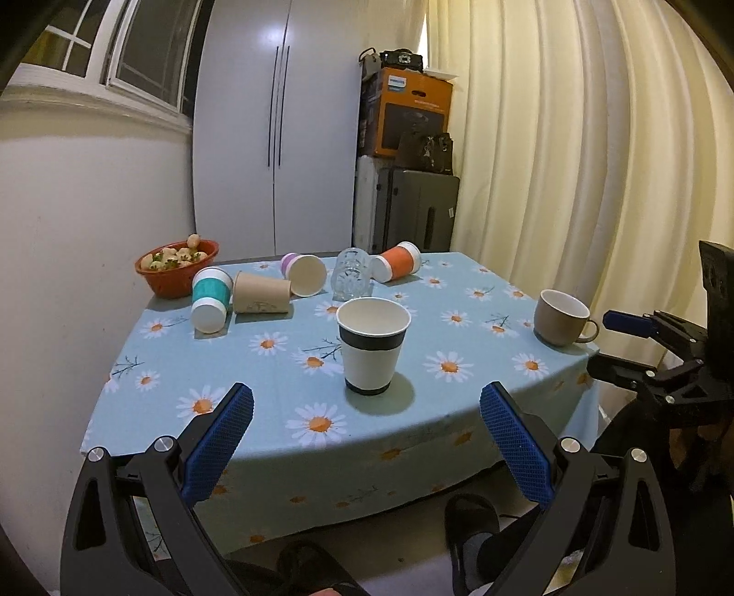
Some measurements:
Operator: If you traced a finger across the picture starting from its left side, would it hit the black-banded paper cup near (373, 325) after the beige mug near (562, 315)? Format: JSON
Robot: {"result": "no"}
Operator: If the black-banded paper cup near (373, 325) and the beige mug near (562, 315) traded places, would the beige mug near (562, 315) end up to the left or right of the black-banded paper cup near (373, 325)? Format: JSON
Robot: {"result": "left"}
